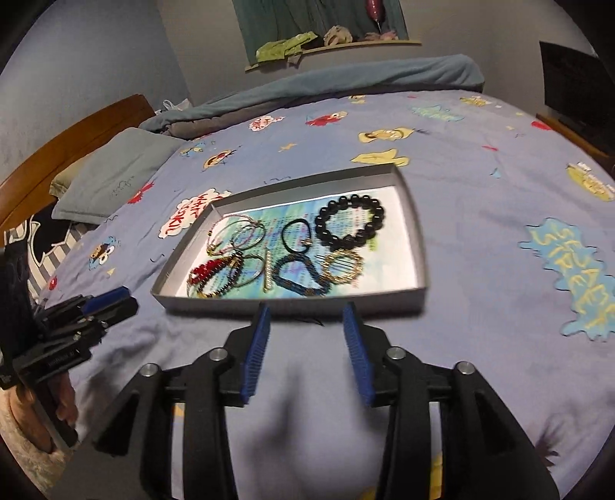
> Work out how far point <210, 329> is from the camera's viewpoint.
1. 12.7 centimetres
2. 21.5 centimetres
2.
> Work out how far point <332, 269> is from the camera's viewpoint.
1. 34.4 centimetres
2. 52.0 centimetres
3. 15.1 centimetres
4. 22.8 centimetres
4.
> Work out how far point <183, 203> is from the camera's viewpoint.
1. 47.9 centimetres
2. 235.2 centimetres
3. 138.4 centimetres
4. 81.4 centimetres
1.
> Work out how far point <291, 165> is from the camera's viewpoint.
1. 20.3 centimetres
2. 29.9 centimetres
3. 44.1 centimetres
3.
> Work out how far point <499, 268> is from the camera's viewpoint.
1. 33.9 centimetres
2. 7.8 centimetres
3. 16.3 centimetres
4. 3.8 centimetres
3.
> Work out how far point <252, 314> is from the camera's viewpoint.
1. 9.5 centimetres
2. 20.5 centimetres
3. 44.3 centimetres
2.
